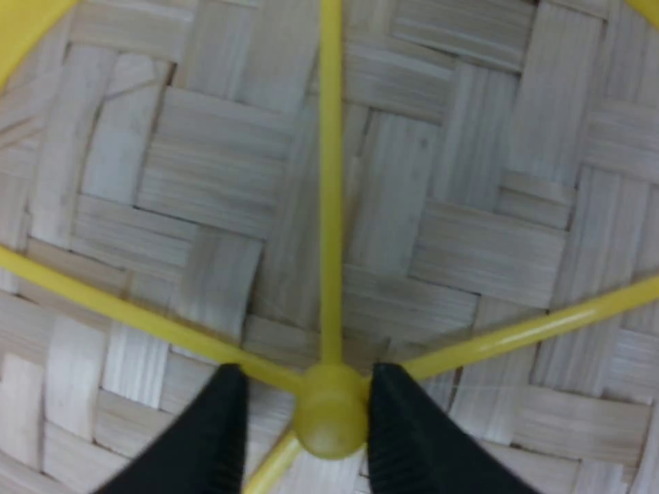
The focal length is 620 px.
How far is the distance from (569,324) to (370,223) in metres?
0.041

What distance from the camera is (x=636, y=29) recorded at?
121mm

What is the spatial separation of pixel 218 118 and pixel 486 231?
0.055m

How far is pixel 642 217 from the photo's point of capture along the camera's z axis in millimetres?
120

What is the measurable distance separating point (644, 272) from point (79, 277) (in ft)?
0.361

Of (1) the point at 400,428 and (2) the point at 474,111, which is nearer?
(1) the point at 400,428

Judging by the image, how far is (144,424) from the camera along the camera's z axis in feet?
0.407

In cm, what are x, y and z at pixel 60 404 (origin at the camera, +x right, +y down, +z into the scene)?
(-5.6, 3.3, 12.6)

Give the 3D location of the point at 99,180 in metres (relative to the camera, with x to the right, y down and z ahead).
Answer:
(-0.046, -0.013, 0.121)

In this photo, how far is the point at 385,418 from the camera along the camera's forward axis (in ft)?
0.331

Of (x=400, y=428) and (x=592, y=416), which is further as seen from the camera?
(x=592, y=416)

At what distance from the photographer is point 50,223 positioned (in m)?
0.125

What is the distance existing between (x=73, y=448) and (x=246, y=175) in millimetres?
67

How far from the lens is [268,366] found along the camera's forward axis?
12.1 centimetres

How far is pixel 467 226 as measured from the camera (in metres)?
0.118

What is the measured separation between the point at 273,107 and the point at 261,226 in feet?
0.076

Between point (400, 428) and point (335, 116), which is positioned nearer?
point (400, 428)

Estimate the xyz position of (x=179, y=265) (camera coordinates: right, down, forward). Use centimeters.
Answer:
(-3.0, 0.4, 12.1)

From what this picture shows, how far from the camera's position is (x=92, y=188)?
12.1cm

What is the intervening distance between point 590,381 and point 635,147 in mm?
45

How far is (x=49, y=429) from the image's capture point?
0.127 m
